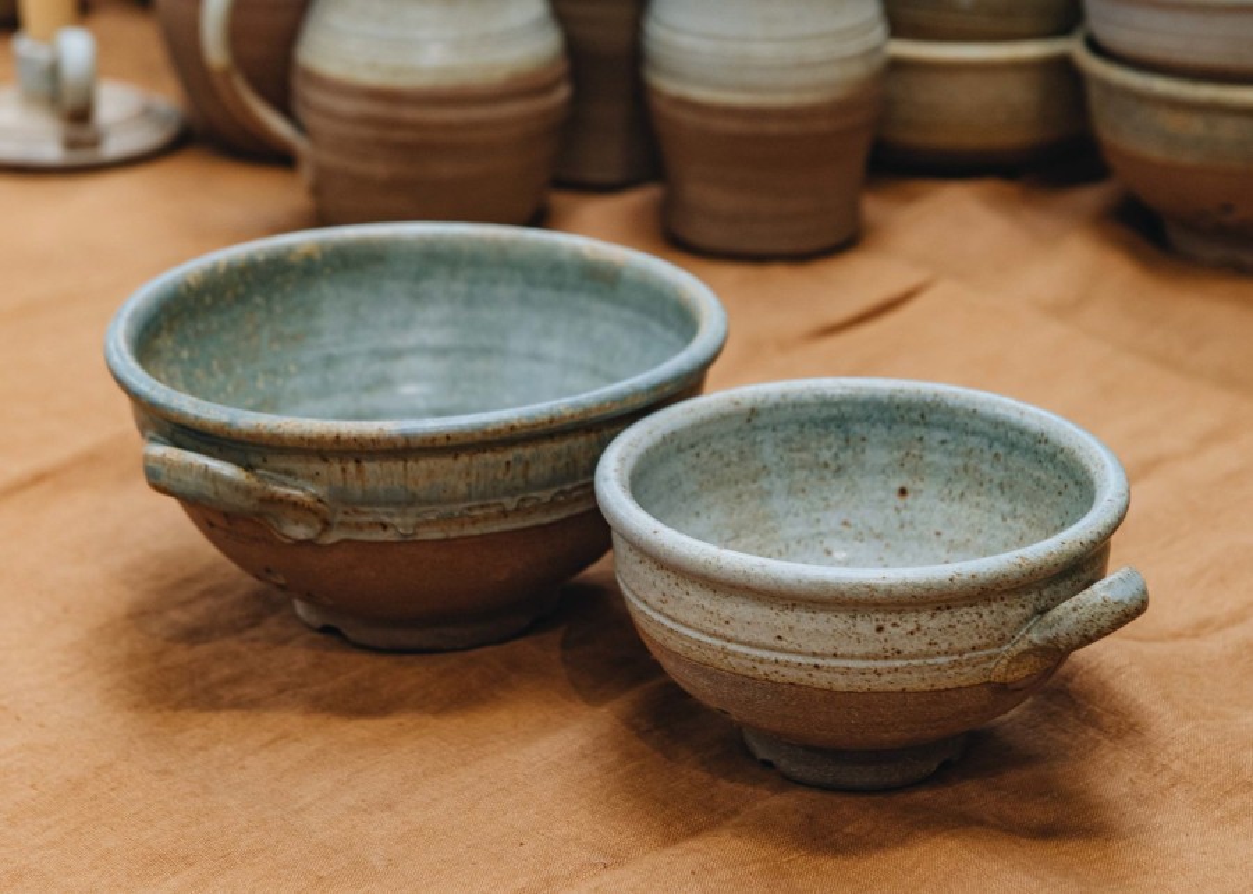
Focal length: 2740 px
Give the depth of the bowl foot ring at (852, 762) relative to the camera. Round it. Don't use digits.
thirty-two inches
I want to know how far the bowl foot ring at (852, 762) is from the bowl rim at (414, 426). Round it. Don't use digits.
seven inches
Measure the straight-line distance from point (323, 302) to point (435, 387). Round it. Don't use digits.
two inches
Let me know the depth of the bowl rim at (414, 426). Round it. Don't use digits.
thirty-three inches
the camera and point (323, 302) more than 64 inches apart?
no
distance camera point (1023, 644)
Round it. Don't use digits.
thirty-one inches
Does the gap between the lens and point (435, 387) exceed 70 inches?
no
